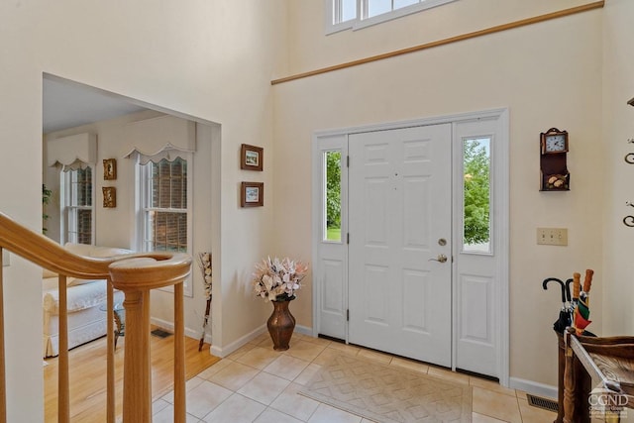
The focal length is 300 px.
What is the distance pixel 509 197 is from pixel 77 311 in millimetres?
4043

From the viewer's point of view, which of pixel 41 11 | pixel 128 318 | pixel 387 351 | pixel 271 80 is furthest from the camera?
pixel 271 80

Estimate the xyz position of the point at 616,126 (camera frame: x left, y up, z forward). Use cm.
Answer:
(-178, 50, 178)

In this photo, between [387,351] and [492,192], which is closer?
[492,192]

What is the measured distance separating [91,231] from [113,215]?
2.32 feet

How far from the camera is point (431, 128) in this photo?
8.30ft

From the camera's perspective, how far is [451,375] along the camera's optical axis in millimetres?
2420

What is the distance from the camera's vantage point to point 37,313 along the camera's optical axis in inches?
64.1

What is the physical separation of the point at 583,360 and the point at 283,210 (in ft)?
8.46

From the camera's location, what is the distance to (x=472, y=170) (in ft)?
7.94

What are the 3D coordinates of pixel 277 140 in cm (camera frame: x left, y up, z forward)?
(43, 78, 331)

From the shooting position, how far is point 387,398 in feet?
7.06

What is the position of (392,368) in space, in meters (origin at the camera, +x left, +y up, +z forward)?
(-0.64, -1.32, 2.54)

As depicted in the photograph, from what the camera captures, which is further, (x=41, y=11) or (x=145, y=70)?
(x=145, y=70)

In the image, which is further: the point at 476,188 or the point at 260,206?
the point at 260,206

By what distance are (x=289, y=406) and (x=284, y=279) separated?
3.34 feet

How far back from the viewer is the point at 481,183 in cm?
239

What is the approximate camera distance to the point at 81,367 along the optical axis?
2.62 meters

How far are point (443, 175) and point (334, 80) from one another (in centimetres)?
141

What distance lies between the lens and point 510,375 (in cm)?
226

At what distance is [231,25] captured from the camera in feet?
9.21

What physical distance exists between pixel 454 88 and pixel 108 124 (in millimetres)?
4085

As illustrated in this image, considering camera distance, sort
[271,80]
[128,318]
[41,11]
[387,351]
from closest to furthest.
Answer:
[128,318], [41,11], [387,351], [271,80]
